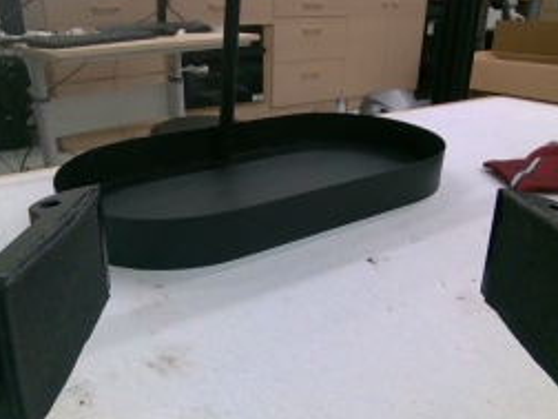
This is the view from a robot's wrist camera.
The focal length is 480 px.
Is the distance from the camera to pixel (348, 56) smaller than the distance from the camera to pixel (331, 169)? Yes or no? No
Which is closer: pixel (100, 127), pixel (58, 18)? Pixel (100, 127)
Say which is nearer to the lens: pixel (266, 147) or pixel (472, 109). Pixel (266, 147)
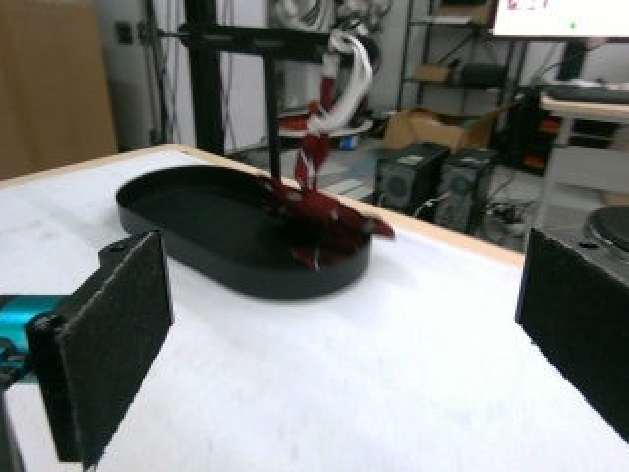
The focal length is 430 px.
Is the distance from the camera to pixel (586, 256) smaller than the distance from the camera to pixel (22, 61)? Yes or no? Yes
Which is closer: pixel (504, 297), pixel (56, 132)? Pixel (504, 297)
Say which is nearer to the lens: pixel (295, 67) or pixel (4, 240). Pixel (4, 240)
